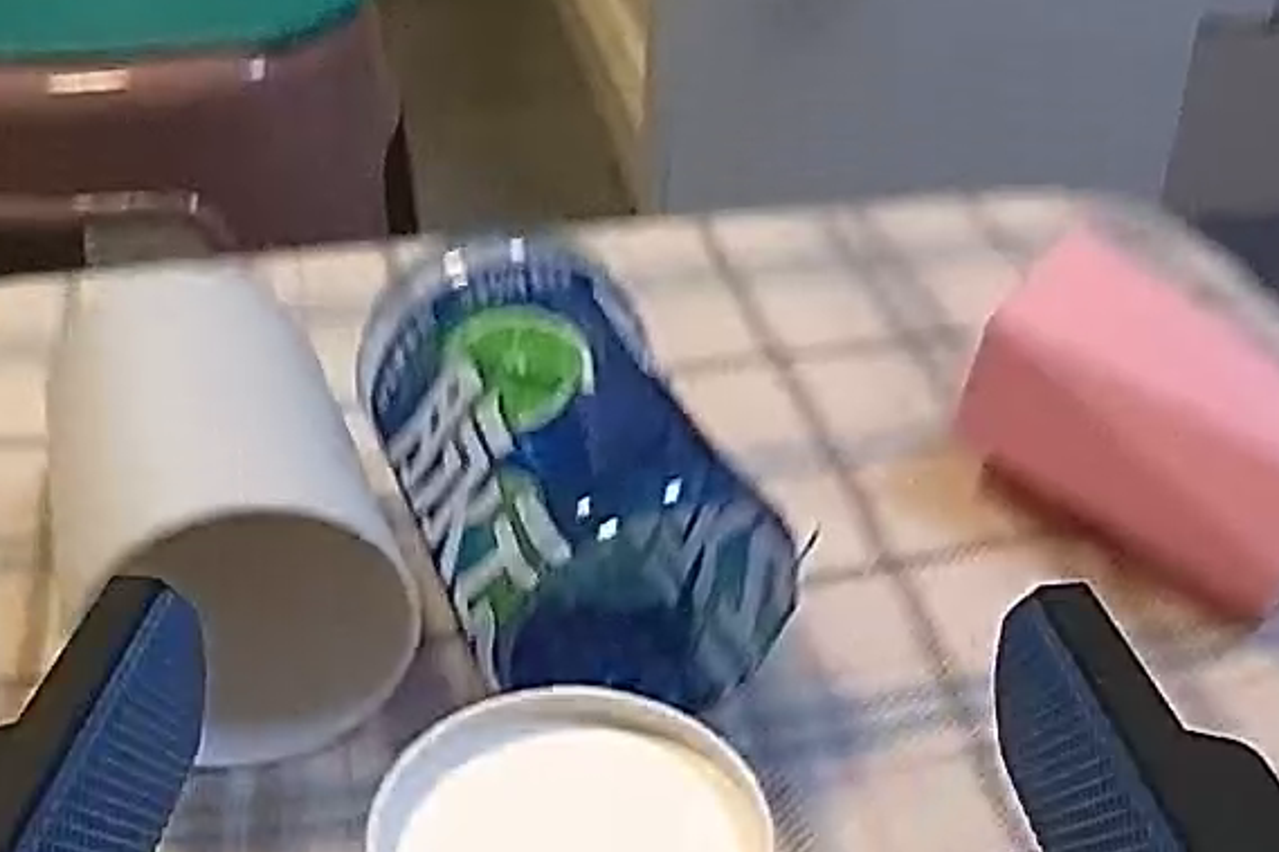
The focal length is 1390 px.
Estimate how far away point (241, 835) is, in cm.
25.5
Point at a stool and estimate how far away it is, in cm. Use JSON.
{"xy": [133, 102], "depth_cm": 72.0}
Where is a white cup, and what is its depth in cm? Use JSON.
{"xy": [223, 504], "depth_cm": 24.2}
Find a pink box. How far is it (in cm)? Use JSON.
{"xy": [1154, 423], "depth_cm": 30.4}
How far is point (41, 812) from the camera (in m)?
0.082
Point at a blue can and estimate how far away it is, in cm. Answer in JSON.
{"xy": [569, 479], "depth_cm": 26.0}
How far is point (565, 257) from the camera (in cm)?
32.5
